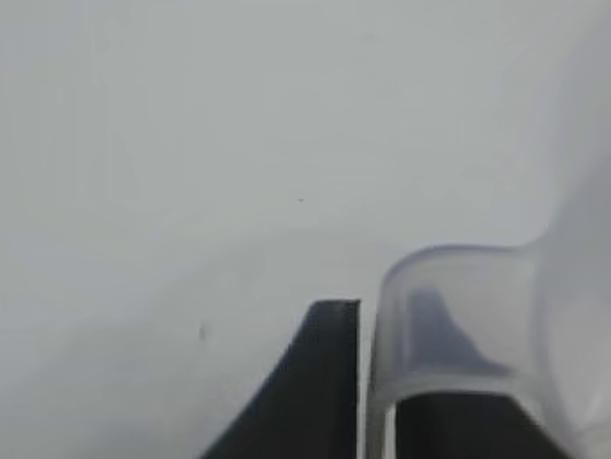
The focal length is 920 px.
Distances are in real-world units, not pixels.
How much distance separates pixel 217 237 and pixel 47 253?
4.3 cm

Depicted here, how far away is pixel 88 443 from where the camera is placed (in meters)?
0.203

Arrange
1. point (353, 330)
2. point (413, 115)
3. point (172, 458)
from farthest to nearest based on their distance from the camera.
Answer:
point (413, 115), point (172, 458), point (353, 330)

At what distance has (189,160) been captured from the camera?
251mm

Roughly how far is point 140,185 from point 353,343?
152 millimetres

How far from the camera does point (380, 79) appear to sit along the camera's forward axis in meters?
0.259

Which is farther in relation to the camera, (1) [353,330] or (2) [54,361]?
(2) [54,361]

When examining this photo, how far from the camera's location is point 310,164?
0.795 feet

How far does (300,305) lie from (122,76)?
10.2cm

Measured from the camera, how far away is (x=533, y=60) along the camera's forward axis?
0.828 feet

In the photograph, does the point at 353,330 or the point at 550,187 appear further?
the point at 550,187

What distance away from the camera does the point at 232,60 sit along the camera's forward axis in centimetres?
27.4

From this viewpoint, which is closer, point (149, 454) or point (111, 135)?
point (149, 454)

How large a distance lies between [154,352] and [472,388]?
5.10 inches

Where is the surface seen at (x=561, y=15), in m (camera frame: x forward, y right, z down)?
(0.263, 0.075, -0.063)

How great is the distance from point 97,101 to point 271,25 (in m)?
0.056

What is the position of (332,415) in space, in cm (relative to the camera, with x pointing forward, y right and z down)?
(9.2, 0.3, 1.8)

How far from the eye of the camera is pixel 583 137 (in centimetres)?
23.1

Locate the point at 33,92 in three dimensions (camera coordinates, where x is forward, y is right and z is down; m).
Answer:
(0.279, -0.080, -0.041)

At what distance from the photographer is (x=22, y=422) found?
209mm

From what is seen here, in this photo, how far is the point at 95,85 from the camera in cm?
27.6

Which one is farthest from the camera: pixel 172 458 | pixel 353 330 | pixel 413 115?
pixel 413 115

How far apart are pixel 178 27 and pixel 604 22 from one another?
0.424ft
